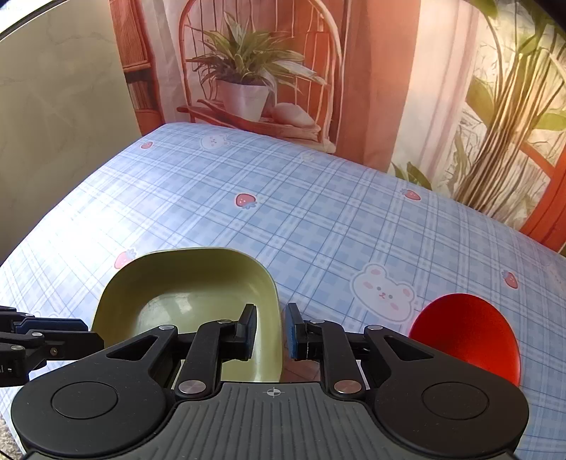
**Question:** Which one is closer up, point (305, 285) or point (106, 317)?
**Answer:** Point (106, 317).

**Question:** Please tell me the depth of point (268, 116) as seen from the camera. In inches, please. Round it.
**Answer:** 20 inches.

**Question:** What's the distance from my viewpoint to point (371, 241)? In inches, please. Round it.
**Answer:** 11 inches.

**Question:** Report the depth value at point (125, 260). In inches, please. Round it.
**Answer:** 10 inches.

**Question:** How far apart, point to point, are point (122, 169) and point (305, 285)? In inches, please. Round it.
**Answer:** 14 inches.

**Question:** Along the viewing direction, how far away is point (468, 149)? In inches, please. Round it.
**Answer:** 12 inches.

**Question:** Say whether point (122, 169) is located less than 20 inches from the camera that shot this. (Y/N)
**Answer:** Y.

